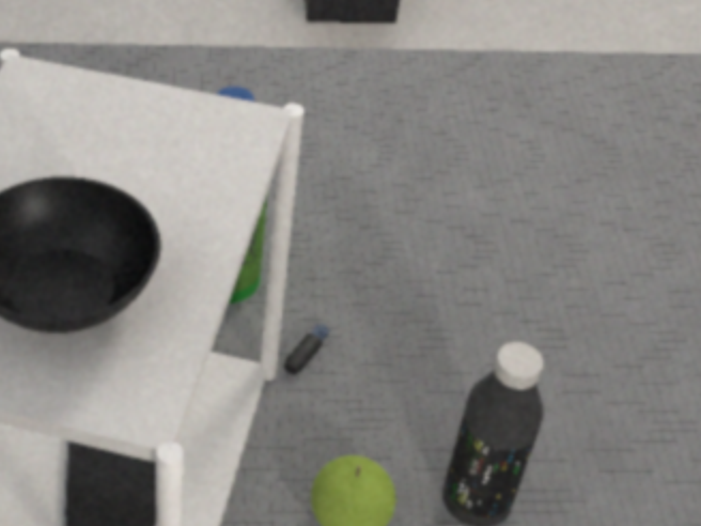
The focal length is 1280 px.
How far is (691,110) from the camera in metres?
1.367

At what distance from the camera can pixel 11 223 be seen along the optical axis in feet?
2.394

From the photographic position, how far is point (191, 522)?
0.939 metres

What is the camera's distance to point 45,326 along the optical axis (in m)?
0.664

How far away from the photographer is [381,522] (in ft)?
3.058

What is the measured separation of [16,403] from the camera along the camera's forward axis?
667 mm

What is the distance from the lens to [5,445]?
96.6cm

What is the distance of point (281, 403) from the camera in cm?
104.1

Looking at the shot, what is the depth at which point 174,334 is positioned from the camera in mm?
712
